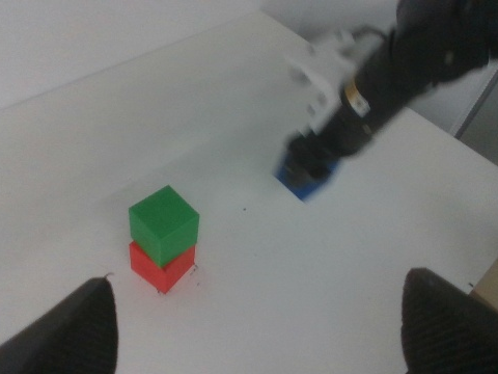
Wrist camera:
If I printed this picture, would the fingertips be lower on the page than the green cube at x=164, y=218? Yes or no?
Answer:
yes
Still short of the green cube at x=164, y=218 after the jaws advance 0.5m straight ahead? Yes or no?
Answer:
no
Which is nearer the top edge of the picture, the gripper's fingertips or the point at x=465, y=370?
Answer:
the gripper's fingertips
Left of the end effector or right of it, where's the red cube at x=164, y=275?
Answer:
left
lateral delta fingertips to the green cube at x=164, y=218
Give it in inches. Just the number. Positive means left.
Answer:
3.1
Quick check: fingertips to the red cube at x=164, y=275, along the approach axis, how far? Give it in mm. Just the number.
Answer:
316
